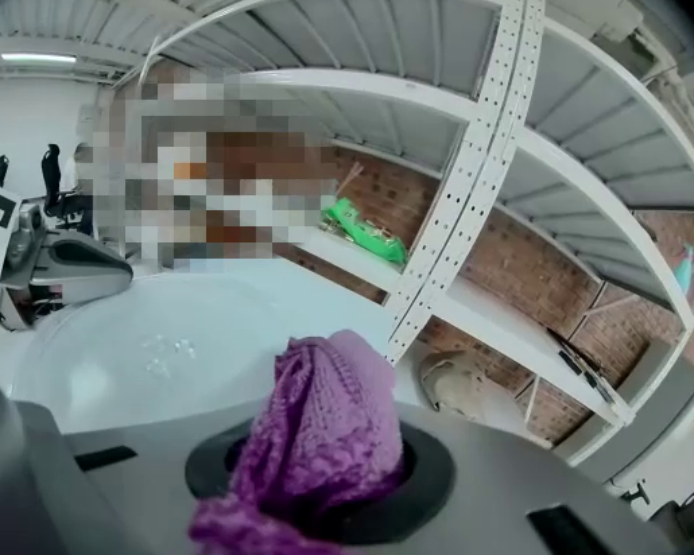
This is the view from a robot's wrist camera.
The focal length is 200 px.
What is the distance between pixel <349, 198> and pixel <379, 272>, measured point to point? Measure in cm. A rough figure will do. 77 centimeters.
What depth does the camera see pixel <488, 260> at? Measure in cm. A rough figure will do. 97 centimeters.
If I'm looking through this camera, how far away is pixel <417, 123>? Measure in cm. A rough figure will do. 55 centimeters.
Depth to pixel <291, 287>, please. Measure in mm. 303 millimeters.
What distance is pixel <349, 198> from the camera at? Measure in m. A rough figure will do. 1.12 meters.
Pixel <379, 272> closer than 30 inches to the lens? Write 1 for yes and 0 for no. 1
